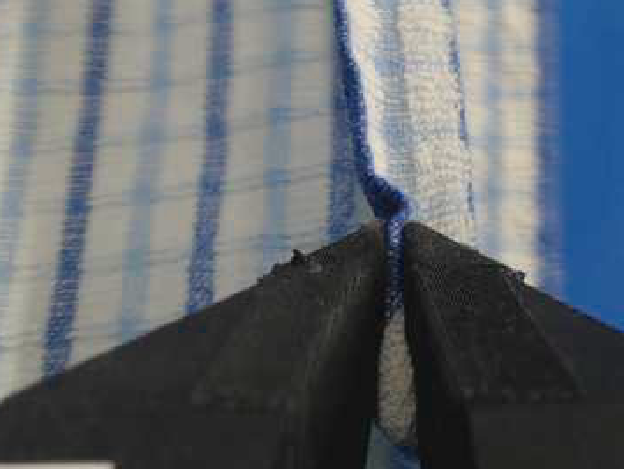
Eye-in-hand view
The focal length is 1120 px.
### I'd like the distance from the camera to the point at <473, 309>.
11.6 cm

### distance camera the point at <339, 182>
24.3 cm

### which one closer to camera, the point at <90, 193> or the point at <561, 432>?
the point at <561, 432>

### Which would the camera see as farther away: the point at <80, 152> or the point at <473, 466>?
the point at <80, 152>

